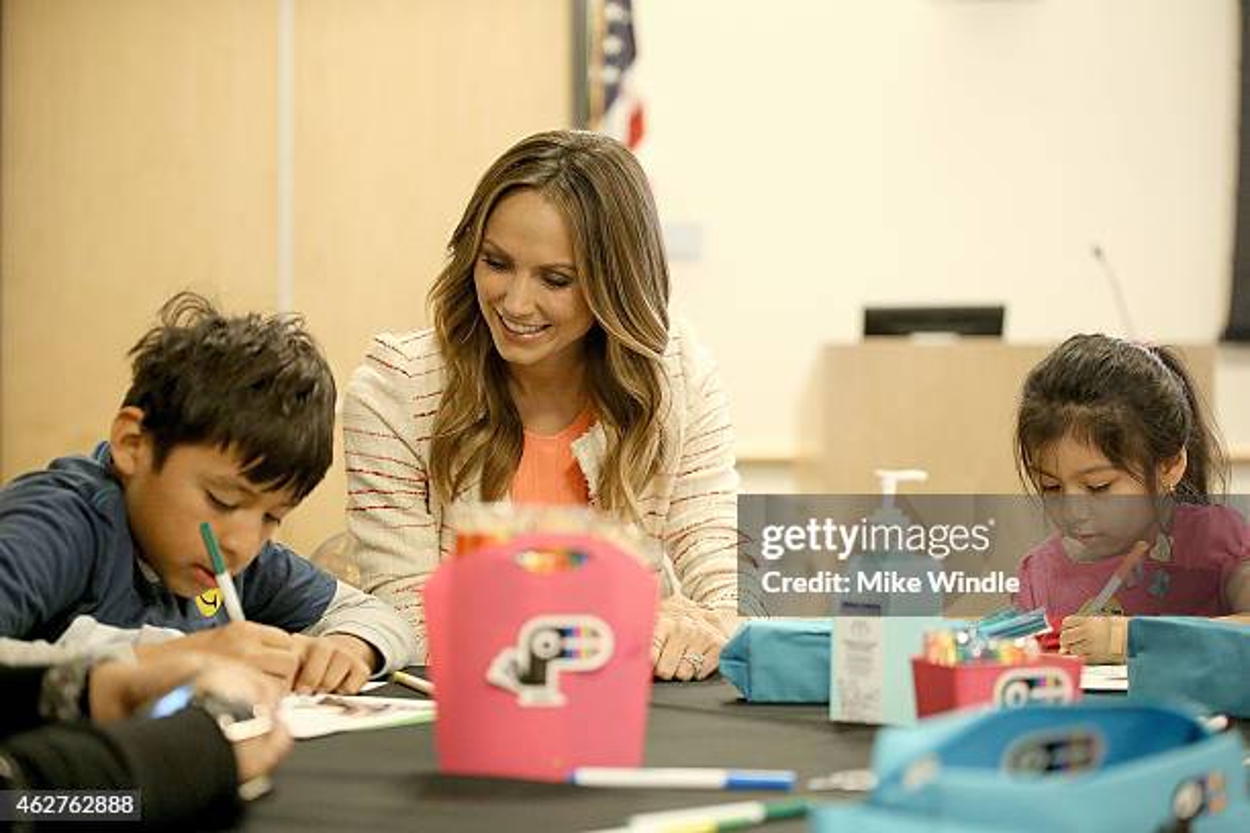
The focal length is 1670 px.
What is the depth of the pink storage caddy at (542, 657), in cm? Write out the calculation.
Edges: (541, 534), (541, 781)
True span parallel to the image plane ≈ 14.3 cm
Apparent span = 781 − 534 = 247 px
Distance from the camera = focal length × true span / apparent span = 1670 × 14.3 / 247 = 96.7 cm
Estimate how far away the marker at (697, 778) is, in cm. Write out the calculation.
Edges: (570, 777), (796, 780)
True span parallel to the image plane ≈ 13.0 cm
Apparent span = √((796 − 570)² + (780 − 777)²) = 226 px
Distance from the camera = focal length × true span / apparent span = 1670 × 13.0 / 226 = 96.1 cm
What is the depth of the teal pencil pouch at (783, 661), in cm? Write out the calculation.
Edges: (719, 661), (831, 661)
True span parallel to the image plane ≈ 8.9 cm
Apparent span = 831 − 719 = 112 px
Distance from the camera = focal length × true span / apparent span = 1670 × 8.9 / 112 = 132.7 cm
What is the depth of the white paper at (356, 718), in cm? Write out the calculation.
Edges: (282, 717), (434, 717)
True span parallel to the image plane ≈ 11.2 cm
Apparent span = 434 − 282 = 152 px
Distance from the camera = focal length × true span / apparent span = 1670 × 11.2 / 152 = 123.1 cm
